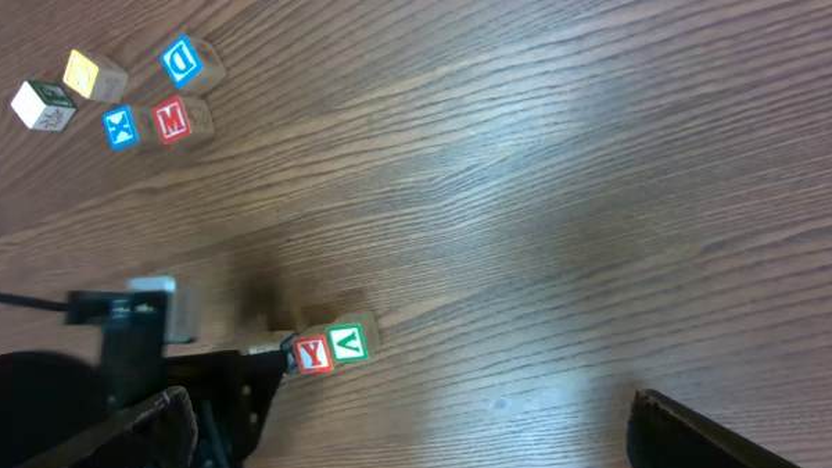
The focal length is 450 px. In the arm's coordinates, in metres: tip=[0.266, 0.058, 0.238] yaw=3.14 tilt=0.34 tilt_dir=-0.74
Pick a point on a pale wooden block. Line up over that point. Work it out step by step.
Pale wooden block: pixel (96, 77)
Going straight down, the gripper lands at: (494, 229)
Error right in the picture ≈ -0.324 m
Error up in the picture ≈ 0.114 m
Picture right, in the arm's axes = (cos(yaw), sin(yaw)) = (cos(3.14), sin(3.14)) = (-1.000, 0.002)
Picture up, in the arm's axes = (-sin(yaw), cos(yaw)) = (-0.002, -1.000)
Move = error right · picture right + error up · picture up = -0.324 · (-1.000, 0.002) + 0.114 · (-0.002, -1.000) = (0.324, -0.115) m
Goal = tip + move = (0.266, 0.058) + (0.324, -0.115) = (0.590, -0.057) m
Distance to move = √(0.324² + (-0.115)²) = 0.344 m
Lined up to begin with (within 0.02 m)? 0.344 ≥ 0.02, so no
